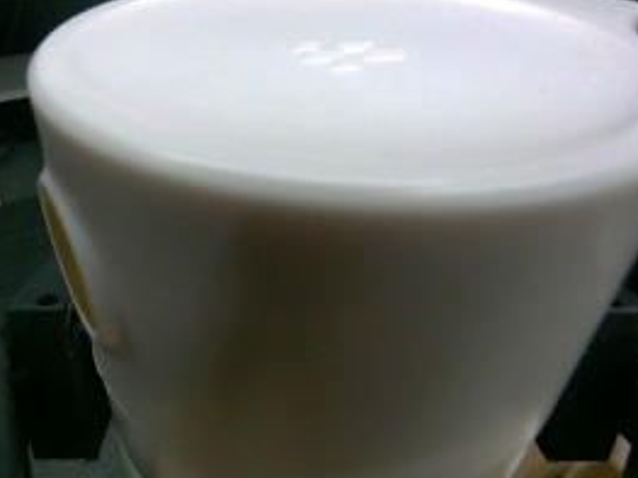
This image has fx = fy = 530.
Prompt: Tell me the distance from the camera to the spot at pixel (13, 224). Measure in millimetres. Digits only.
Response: 537

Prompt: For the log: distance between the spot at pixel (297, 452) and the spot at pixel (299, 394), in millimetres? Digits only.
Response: 11

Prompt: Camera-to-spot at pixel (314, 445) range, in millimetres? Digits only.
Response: 65

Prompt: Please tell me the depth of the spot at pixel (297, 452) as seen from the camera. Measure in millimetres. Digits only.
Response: 66

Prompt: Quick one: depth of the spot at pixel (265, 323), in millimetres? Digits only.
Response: 55

